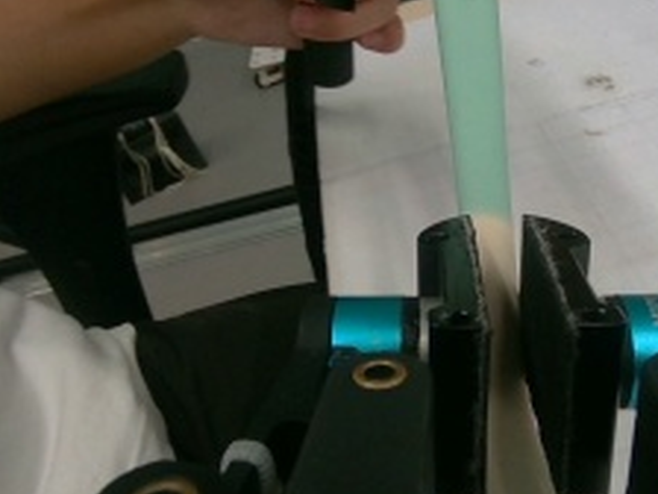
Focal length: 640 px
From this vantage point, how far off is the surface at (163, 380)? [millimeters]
Around 363 mm.
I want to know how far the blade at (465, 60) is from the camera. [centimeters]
Approximately 11.6 cm.
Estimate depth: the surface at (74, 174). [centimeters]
About 47.7 cm.
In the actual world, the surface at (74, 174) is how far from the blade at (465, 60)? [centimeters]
Straight line: 41.3 cm.
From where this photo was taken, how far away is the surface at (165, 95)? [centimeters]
It's 43.4 cm away.
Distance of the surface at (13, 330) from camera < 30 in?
yes
